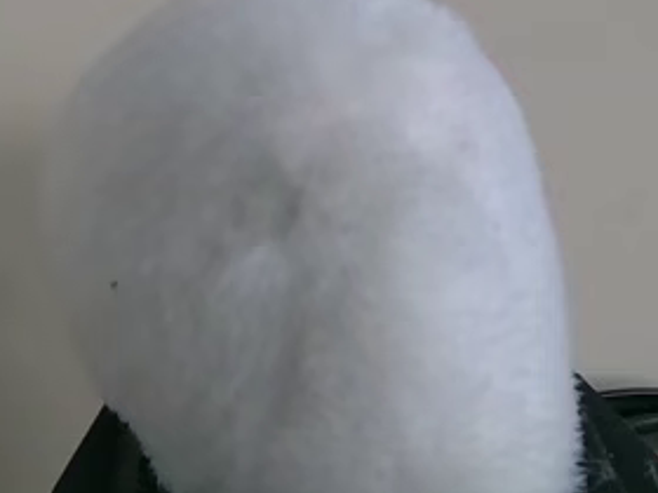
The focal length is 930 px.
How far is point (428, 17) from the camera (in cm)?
7.2
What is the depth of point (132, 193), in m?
0.069
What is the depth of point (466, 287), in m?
0.061
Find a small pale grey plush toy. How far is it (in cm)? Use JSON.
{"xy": [301, 233], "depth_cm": 6.0}
